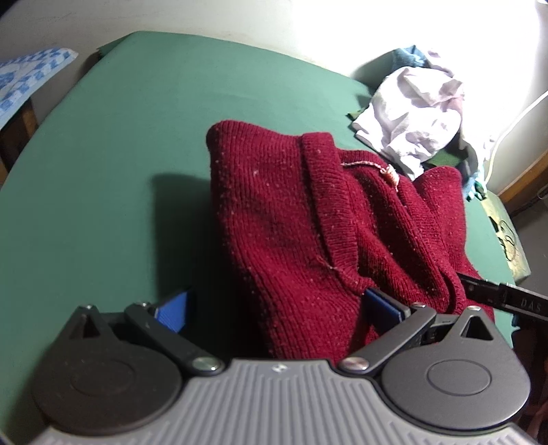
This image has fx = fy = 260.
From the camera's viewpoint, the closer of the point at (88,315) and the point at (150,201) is the point at (88,315).
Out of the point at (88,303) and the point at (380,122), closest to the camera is the point at (88,303).
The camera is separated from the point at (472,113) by thirty-three centimetres.
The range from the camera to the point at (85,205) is fifteen centimetres.
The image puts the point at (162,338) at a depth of seven centimetres.
